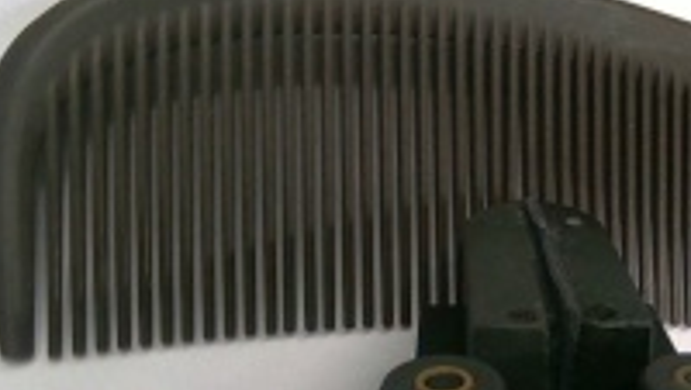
From the viewpoint of this photo, point (x=281, y=281) is 105 mm away.
Point (x=675, y=305) is at a depth of 110 mm.
Point (x=668, y=153) lies at roughly 111 mm from the camera.
From where the picture was taken, point (x=12, y=246) is about 102 mm away.
